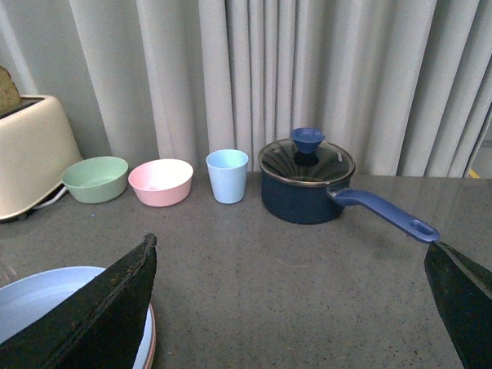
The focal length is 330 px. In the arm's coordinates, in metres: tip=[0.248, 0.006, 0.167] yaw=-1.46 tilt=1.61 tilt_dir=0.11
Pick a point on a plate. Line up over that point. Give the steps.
Plate: pixel (29, 297)
Spot straight below the gripper: below the image
Offset right in the image ≈ -0.290 m
Offset up in the image ≈ 0.194 m
Image right, in the arm's axes = (cos(yaw), sin(yaw)) = (cos(-1.46), sin(-1.46)) = (0.111, -0.994)
Image up, in the arm's axes = (-sin(yaw), cos(yaw)) = (0.994, 0.111)
Move = offset right × image right + offset up × image up = -0.290 × (0.111, -0.994) + 0.194 × (0.994, 0.111) = (0.161, 0.310) m
New position = tip + move = (0.248, 0.006) + (0.161, 0.310) = (0.409, 0.316) m
Length of the move = √(0.161² + 0.310²) = 0.349 m
Lined up before moving (within 0.02 m)? 0.349 ≥ 0.02, so no
